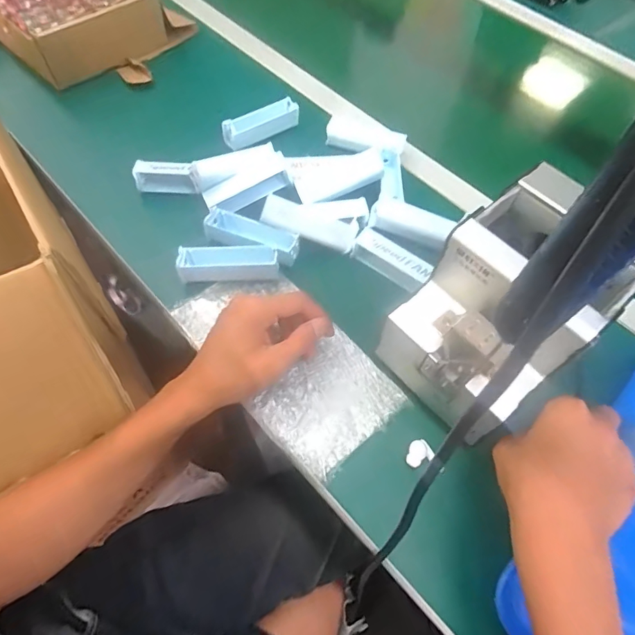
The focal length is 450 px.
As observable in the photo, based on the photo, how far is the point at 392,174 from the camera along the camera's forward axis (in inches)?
22.98

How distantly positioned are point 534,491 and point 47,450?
398mm

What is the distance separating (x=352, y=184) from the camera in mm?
520

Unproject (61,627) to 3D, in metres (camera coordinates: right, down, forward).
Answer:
(-0.237, 0.287, 0.417)

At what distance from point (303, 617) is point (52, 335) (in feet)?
1.234

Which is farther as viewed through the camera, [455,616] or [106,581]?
[106,581]

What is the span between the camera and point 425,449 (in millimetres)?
400

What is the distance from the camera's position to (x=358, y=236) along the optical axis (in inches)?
19.29

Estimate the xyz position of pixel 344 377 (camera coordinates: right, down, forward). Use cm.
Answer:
(2.6, 5.8, 43.3)

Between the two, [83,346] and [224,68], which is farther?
[224,68]

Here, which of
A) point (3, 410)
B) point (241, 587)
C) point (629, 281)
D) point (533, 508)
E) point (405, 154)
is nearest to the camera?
point (533, 508)

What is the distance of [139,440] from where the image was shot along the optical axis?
380mm

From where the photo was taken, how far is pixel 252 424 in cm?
109.6

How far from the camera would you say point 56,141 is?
72.4 cm

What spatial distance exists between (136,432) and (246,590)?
21.0cm

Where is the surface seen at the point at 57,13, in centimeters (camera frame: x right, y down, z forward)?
(-34.4, -40.2, 59.6)

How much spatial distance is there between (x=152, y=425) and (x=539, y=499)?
0.979 feet

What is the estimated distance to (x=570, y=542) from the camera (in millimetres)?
263

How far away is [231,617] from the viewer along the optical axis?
1.479 feet

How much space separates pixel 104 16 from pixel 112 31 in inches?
0.78

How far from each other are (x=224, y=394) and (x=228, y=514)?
180 mm

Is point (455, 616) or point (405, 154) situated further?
point (405, 154)

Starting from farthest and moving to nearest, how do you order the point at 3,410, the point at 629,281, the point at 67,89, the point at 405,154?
1. the point at 67,89
2. the point at 405,154
3. the point at 3,410
4. the point at 629,281
